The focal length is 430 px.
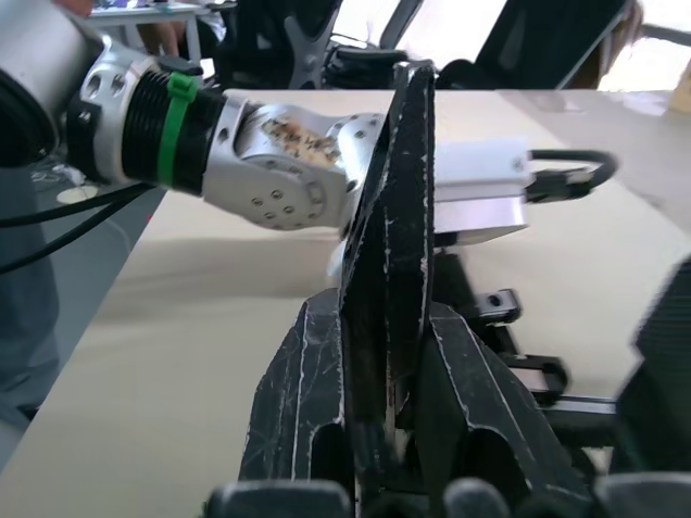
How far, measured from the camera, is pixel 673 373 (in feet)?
0.29

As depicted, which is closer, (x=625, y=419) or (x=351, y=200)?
(x=625, y=419)

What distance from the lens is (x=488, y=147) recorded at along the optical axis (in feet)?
0.45

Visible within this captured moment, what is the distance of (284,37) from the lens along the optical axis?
1.35 metres

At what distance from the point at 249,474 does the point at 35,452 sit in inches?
6.43

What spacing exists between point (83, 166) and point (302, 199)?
0.355 ft

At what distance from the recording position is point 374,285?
0.244ft

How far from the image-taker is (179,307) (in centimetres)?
23.8

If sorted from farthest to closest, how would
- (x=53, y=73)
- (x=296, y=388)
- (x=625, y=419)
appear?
1. (x=53, y=73)
2. (x=625, y=419)
3. (x=296, y=388)

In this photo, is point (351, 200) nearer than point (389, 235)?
No

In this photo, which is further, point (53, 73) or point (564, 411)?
point (53, 73)

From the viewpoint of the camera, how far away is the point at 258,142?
0.669 ft

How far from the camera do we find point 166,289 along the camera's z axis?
251 mm

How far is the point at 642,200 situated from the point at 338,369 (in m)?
0.39

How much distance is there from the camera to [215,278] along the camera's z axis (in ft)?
0.85

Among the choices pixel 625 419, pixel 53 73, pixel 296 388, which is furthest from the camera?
pixel 53 73

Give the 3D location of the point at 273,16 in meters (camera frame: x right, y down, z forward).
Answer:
(-0.225, -0.755, 1.318)

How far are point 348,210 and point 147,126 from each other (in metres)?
0.10

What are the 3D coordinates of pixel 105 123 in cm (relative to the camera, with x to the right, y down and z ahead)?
(-10.8, -6.1, 19.2)

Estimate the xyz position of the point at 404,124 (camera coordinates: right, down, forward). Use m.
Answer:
(0.011, -0.024, 0.076)

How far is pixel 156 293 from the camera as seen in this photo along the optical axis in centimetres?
24.7

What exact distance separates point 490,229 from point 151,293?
19.5cm
